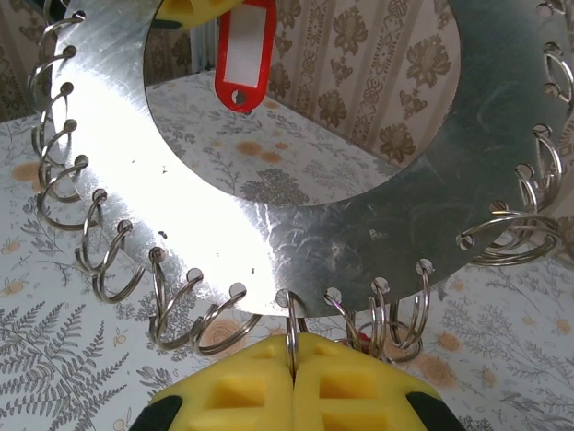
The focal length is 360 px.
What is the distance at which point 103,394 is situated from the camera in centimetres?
29.3

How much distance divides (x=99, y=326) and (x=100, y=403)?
0.07 m

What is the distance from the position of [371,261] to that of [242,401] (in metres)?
0.04

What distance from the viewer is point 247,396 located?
0.07 metres

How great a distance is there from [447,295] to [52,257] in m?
0.44

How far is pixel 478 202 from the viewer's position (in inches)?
3.48

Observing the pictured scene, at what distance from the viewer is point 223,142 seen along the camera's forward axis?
582mm

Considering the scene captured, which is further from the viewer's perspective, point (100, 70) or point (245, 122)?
point (245, 122)

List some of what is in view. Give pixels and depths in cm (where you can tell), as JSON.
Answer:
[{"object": "red tag", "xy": [244, 55], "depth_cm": 14.5}, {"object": "keyring", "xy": [296, 225]}]

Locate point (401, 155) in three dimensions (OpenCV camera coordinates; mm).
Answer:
(195, -103, 613)

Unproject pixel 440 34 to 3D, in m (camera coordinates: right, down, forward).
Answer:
(0.212, -0.250, 0.490)

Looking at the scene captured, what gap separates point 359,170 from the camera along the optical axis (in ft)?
1.88

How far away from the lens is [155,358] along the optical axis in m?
0.32

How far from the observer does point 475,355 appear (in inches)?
14.19

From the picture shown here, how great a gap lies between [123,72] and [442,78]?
1.705ft

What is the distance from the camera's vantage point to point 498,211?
88 mm

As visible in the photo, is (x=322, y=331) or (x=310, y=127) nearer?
(x=322, y=331)
